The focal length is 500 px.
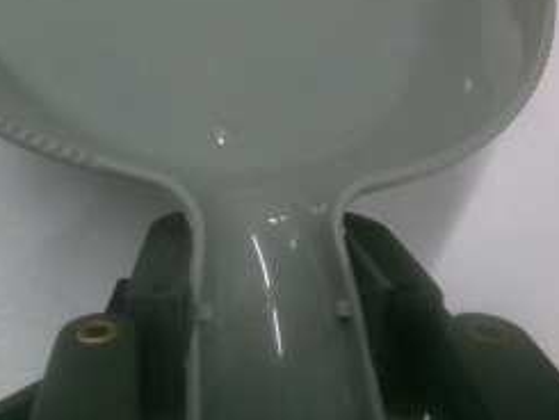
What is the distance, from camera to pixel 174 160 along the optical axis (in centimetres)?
11.5

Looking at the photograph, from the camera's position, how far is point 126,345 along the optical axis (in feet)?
0.207

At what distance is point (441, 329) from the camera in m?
0.071

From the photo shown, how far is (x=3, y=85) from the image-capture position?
10.0 centimetres

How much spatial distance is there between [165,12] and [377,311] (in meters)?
0.102

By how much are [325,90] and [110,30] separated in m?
0.059

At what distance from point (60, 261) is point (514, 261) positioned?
0.468 feet

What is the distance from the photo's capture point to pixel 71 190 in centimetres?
14.9

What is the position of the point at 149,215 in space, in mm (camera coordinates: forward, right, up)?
(150, -40, -2)

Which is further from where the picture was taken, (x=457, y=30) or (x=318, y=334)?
(x=457, y=30)

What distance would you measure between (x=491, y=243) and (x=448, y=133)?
0.064 meters

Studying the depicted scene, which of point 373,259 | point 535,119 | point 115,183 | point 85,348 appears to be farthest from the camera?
point 535,119

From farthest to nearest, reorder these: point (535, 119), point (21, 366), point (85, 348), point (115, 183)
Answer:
1. point (535, 119)
2. point (115, 183)
3. point (21, 366)
4. point (85, 348)

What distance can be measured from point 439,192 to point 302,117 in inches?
2.62

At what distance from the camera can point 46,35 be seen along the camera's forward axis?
0.116 m

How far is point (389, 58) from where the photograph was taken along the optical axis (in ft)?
0.490

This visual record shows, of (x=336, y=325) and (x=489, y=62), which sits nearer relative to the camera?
(x=336, y=325)

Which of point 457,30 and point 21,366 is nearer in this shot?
point 21,366

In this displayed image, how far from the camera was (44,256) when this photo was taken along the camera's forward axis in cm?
13.9

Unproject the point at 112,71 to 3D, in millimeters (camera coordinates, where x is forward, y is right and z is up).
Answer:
(120, -42, 35)

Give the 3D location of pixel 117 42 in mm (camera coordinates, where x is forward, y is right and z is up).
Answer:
(125, -42, 43)

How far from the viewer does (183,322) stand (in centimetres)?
7.5

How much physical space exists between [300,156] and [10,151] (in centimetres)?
9.4
